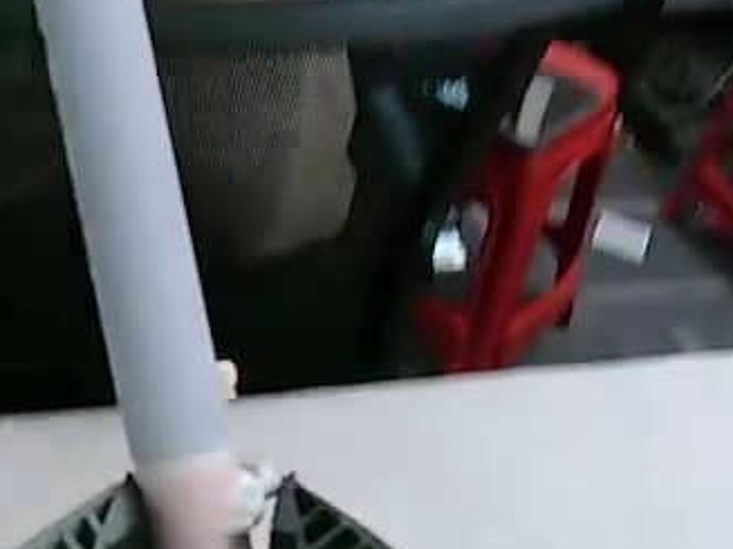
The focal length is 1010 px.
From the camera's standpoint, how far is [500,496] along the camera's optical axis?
524 mm

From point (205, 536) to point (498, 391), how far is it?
46.4 centimetres

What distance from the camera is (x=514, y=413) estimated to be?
22.34 inches

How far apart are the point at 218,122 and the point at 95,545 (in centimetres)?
56.0

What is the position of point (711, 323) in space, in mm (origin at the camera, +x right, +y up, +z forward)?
(599, -89, 1879)

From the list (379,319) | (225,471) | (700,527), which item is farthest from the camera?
(379,319)

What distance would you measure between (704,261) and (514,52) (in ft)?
4.714

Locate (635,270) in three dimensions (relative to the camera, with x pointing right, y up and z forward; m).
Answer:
(0.492, 0.006, 1.965)

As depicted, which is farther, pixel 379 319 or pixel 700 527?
pixel 379 319

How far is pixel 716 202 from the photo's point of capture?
6.493 feet

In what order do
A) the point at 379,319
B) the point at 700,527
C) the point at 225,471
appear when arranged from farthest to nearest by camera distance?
the point at 379,319 → the point at 700,527 → the point at 225,471

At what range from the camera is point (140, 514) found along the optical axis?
123mm

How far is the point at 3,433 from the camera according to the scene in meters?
0.521

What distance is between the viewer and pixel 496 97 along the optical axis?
27.19 inches

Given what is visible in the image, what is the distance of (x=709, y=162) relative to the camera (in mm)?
1990

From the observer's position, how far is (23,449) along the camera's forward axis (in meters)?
0.513

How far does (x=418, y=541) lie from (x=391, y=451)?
56 mm

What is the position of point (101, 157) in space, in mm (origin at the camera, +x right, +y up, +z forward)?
(-35, 16, 131)

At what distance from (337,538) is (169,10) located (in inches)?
19.69

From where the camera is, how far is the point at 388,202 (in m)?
0.755

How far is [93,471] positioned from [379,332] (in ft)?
1.156

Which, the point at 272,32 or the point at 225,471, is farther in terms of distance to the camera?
the point at 272,32
